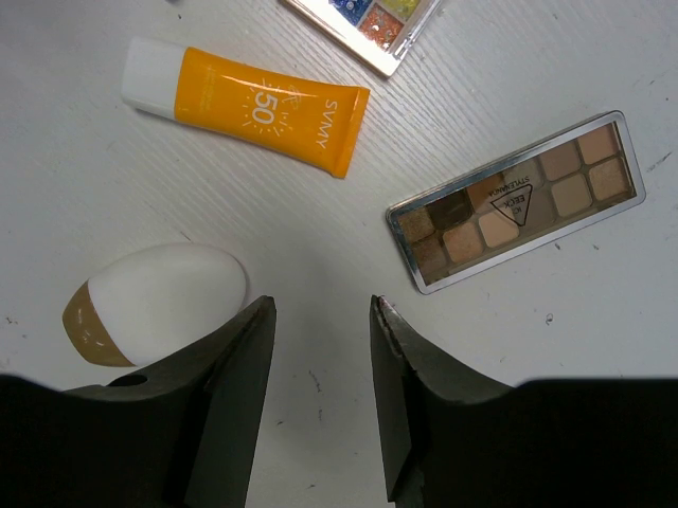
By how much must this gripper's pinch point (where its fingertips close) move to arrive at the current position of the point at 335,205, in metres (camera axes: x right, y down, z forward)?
(0.004, -0.046, 0.078)

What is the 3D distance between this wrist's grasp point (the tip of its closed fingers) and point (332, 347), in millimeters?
104

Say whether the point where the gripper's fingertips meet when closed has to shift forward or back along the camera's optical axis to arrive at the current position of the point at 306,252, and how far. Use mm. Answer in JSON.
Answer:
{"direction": "forward", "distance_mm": 84}

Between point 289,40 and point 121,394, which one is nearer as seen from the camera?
point 121,394

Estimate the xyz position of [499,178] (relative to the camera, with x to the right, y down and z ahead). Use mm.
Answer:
(85, -44, 219)

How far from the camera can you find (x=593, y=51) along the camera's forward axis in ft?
0.685

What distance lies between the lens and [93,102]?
215 mm

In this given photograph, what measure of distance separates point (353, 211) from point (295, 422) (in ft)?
0.451

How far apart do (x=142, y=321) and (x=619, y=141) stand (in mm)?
269

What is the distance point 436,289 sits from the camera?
234mm

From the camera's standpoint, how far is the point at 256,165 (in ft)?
0.729

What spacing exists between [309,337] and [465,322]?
9.2 cm

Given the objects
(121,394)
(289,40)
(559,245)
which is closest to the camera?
(121,394)

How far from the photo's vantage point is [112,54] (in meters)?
0.209

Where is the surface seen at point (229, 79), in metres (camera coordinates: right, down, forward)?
(-0.052, -0.086, 0.195)

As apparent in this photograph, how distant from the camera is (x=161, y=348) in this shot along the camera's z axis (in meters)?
0.226

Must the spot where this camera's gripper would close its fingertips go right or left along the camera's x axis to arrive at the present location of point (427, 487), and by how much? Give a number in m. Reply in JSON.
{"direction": "right", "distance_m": 0.021}

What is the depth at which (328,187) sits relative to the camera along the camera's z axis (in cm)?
22.5

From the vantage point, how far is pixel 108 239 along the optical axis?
0.232 m

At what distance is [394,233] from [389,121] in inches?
2.33

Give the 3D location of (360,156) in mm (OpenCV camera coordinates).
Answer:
(11, -56, 221)

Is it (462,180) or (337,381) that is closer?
(462,180)

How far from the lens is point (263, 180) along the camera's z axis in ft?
0.735

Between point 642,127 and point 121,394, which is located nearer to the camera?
point 121,394

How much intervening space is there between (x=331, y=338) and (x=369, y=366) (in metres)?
0.030

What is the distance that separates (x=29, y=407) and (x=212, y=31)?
0.216 meters

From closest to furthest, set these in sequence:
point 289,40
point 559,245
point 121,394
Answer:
point 121,394, point 289,40, point 559,245
